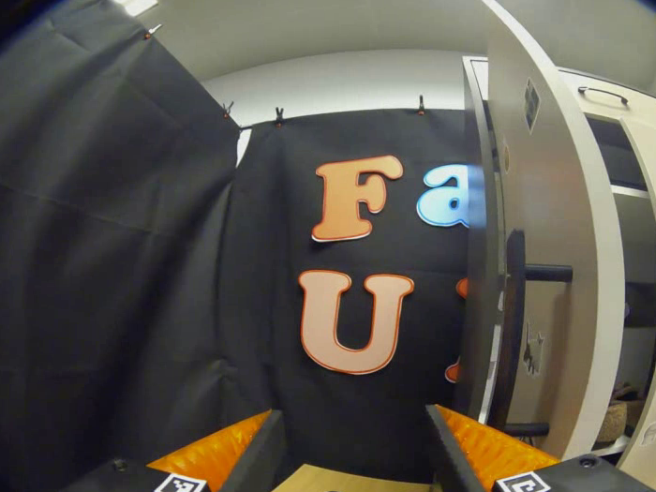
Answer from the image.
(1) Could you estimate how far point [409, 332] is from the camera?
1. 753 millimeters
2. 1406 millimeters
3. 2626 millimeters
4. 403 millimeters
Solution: 1
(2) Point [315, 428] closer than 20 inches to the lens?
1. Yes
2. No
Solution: 2
